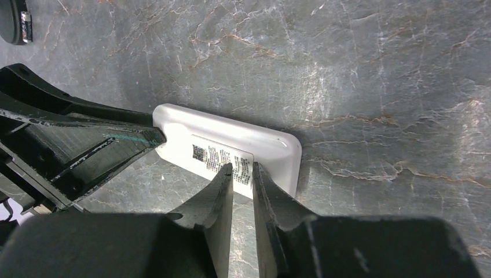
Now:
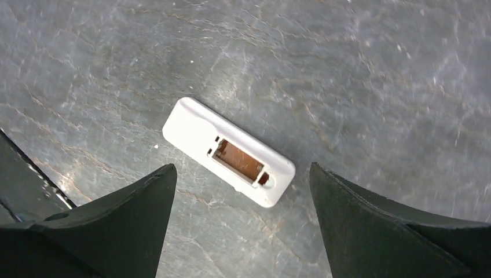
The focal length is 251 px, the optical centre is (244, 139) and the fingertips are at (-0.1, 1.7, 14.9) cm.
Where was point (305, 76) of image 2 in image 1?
[211, 4]
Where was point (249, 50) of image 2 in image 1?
[158, 30]
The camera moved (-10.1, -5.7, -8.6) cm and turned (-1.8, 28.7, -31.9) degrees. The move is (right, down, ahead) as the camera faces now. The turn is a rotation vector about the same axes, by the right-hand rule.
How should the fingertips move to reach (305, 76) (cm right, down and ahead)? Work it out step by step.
Match in image 1: (211, 4)
Lens distortion: small
Without the rotation = (211, 4) rotated by (1.8, -28.7, 31.9) degrees = (167, -58)
Shift in x = 167 - 305 = -138 px
Pixels from centre = 167 - 244 = -77 px
Depth = (focal length × move right - pixels from centre × move ahead) / shift = (251 × (-10.1) - (-77) × (-8.6)) / (-138) = (-2535.1 - 662.2) / (-138) = -3197.3 / (-138) = 23.2 cm
Right of the camera = (x - centre x) × depth / focal length = (305 - 244) × 23.2 / 251 = 5.6 cm
Down from the camera = (y - centre y) × depth / focal length = (76 - 139) × 23.2 / 251 = -5.8 cm
Offset = (right, down, depth) - fingertips = (5.6, -5.8, 23.2) - (-0.1, 1.7, 14.9) = (5.7, -7.5, 8.3) cm
Between the fingers? no
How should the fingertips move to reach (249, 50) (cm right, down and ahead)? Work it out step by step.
Match in image 1: (158, 30)
Lens distortion: small
Without the rotation = (158, 30) rotated by (1.8, -28.7, 31.9) degrees = (88, -91)
Shift in x = 88 - 249 = -161 px
Pixels from centre = 88 - 244 = -156 px
Depth = (focal length × move right - pixels from centre × move ahead) / shift = (251 × (-10.1) - (-156) × (-8.6)) / (-161) = (-2535.1 - 1341.6) / (-161) = -3876.7 / (-161) = 24.1 cm
Right of the camera = (x - centre x) × depth / focal length = (249 - 244) × 24.1 / 251 = 0.5 cm
Down from the camera = (y - centre y) × depth / focal length = (50 - 139) × 24.1 / 251 = -8.5 cm
Offset = (right, down, depth) - fingertips = (0.5, -8.5, 24.1) - (-0.1, 1.7, 14.9) = (0.6, -10.2, 9.2) cm
Between the fingers? no
